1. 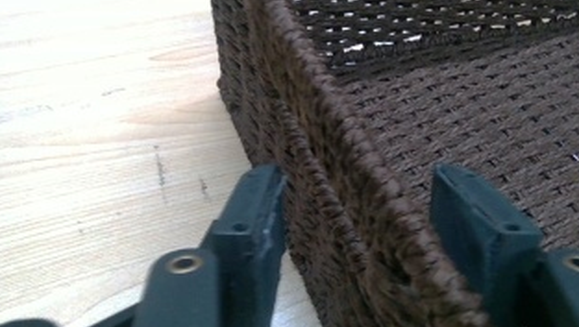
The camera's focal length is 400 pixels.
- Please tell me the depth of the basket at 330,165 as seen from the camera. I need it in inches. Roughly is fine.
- approximately 4 in
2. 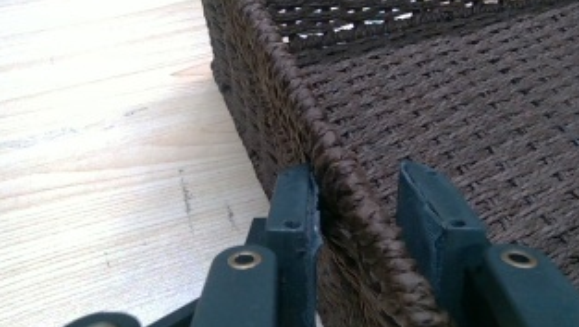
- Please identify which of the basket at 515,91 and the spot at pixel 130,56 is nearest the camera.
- the basket at 515,91
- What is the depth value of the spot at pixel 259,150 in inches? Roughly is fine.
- approximately 8 in
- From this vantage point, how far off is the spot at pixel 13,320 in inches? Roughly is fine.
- approximately 7 in
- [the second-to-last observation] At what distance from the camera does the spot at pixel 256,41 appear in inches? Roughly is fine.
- approximately 6 in
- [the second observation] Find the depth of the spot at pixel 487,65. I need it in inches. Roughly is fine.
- approximately 10 in
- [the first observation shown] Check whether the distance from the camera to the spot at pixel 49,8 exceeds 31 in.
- no
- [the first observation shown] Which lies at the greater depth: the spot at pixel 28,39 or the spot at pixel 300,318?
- the spot at pixel 28,39
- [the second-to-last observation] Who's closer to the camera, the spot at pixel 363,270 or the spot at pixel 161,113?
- the spot at pixel 363,270
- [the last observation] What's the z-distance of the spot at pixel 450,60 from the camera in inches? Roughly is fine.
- approximately 10 in
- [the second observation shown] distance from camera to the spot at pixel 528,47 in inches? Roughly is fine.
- approximately 11 in
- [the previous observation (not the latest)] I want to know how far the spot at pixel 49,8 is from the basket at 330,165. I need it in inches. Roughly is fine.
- approximately 13 in
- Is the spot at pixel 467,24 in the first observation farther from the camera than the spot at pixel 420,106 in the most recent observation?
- yes
